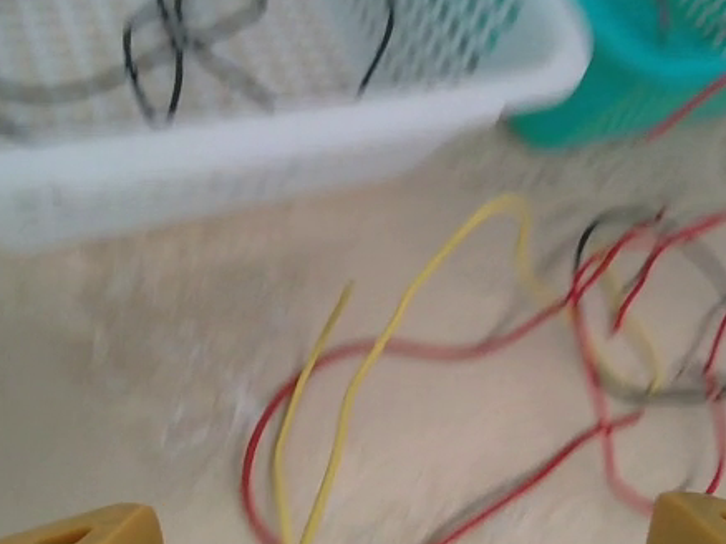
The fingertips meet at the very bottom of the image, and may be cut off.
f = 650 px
> How far is the white basket @ column 491, row 40 from the end effector fingertips in centimetres? Format: JSON
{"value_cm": 23.9}
